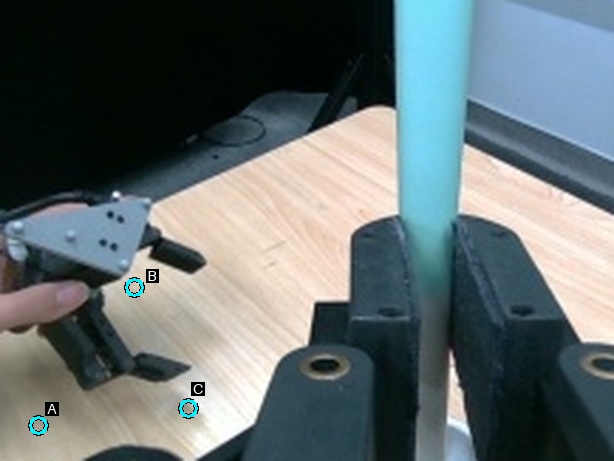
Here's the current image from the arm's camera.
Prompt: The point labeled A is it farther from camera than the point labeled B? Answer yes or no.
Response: no

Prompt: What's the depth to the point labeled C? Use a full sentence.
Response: The estimated depth of the point labeled C from the camera is 47.1 centimetres.

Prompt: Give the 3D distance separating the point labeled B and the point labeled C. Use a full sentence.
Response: In the real scene, the point labeled B and the point labeled C are separated by 15.5 centimetres, point to point.

